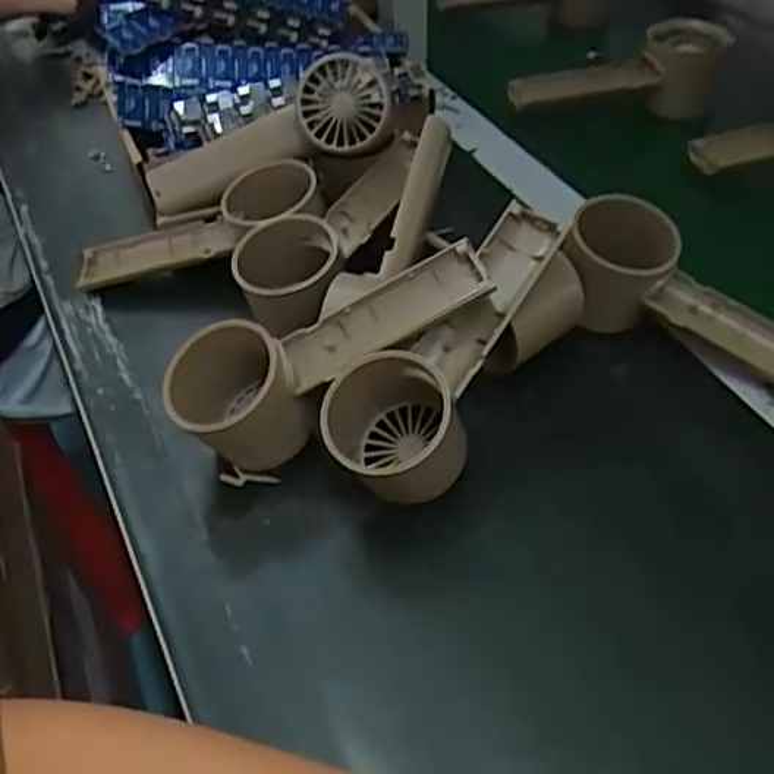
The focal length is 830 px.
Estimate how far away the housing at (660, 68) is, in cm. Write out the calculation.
Endpoints: (509, 81), (711, 91)
Physical span ≈ 15.4 cm
Apparent span = √((711 - 509)² + (91 - 81)²) = 202 px
Depth = focal length · physical span / apparent span = 830 · 15.4 / 202 = 63.3 cm
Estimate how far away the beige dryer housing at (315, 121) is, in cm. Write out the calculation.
Endpoints: (144, 175), (389, 88)
Physical span ≈ 15.7 cm
Apparent span = √((389 - 144)² + (175 - 88)²) = 260 px
Depth = focal length · physical span / apparent span = 830 · 15.7 / 260 = 50.1 cm
